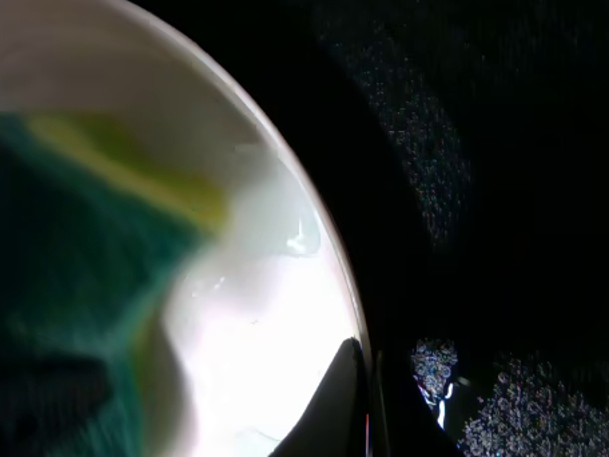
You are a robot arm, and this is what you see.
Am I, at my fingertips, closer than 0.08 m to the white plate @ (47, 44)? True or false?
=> false
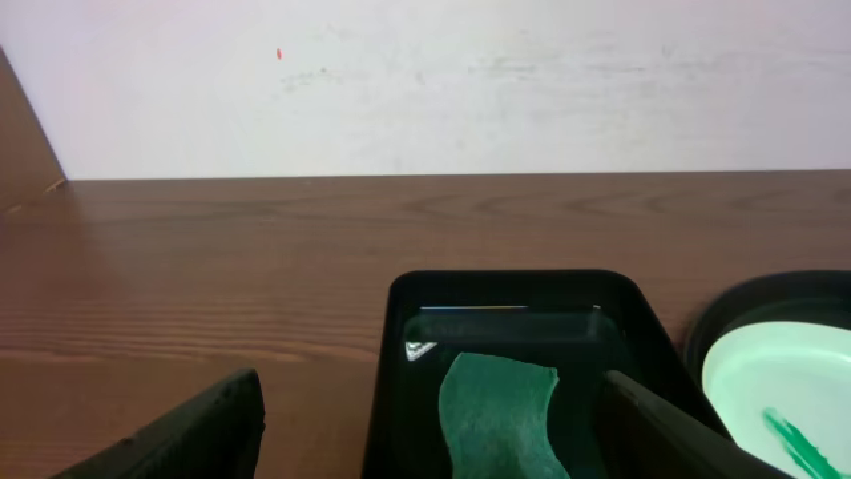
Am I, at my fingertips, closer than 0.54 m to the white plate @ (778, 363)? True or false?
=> true
